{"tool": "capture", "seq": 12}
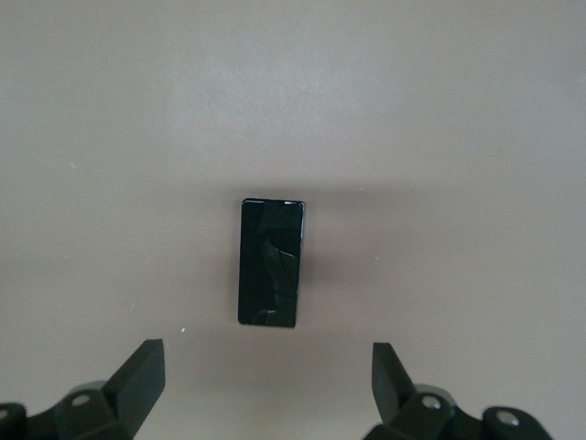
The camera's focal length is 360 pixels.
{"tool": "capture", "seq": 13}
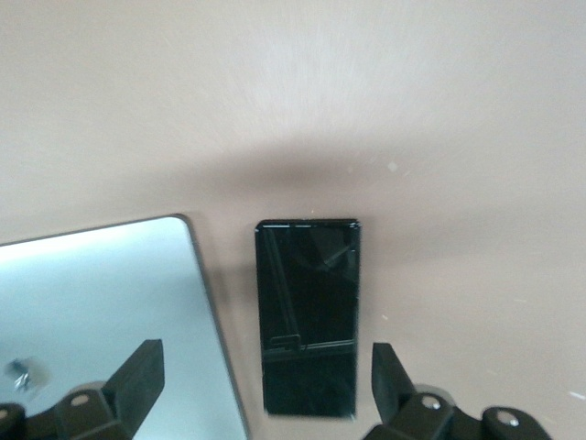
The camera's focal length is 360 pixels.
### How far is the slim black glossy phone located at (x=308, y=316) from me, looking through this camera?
It's 9.8 inches away.

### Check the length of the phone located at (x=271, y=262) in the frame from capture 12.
6.2 inches, roughly.

